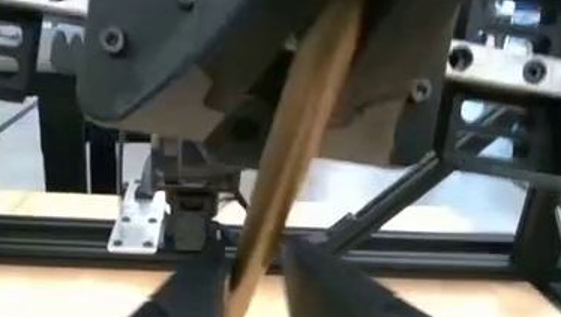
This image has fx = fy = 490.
What's the camera depth reading for the spot at pixel (324, 236)? In centimeters, please. A rough figure will do. Just the number.
Answer: 51
camera to the spot at pixel (521, 5) longer than camera to the spot at pixel (444, 212)?
Answer: No.
How far from the camera would you say the spot at pixel (542, 84) is? In centimeters, please. A rough figure will do. Just the number.
Answer: 14
Next: the spot at pixel (378, 307) or the spot at pixel (299, 230), which is closer to the camera?
Answer: spot at pixel (378, 307)
What's the 3D distance the spot at pixel (444, 212) to the spot at pixel (542, 84)? In centimeters, please. A rough figure will do. Just the number.
Answer: 55
I'd like the distance from the camera to the spot at pixel (498, 81). In centimeters, please. A rough figure will do. Just the number.
Answer: 14
How much distance lies between the spot at pixel (299, 230) and the spot at pixel (498, 81), point to point? In centimeters, please. A rough figure will do. Just the number.
Answer: 44
Checking: how far is the spot at pixel (324, 236) from the spot at pixel (521, 5)? In centimeters, please. A rough figure will do. Just the number.
Answer: 38
